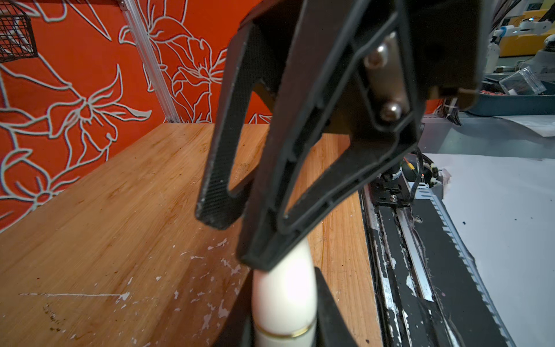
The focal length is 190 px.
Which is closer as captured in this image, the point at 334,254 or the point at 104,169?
the point at 334,254

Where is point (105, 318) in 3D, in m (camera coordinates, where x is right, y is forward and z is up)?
(-0.227, 0.266, -0.179)

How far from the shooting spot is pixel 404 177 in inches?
15.66

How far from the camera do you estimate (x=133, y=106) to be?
68.9cm

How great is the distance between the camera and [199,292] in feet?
0.909

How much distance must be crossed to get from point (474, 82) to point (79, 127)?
2.568 feet

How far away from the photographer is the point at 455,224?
316mm

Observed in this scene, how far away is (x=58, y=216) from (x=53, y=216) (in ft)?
0.044

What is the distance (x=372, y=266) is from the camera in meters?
0.286

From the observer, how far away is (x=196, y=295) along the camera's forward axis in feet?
0.904

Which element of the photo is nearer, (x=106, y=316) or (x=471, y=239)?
(x=106, y=316)

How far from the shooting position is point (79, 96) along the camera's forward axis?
538 millimetres

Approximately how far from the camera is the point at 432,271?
0.268 m

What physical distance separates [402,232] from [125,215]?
1.717 ft

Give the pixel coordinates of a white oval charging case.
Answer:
(284, 300)

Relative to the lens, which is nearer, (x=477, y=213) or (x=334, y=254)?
(x=334, y=254)

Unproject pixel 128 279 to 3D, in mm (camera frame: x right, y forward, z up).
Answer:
(-226, 304, -150)

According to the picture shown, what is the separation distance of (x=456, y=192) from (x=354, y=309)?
0.301 meters
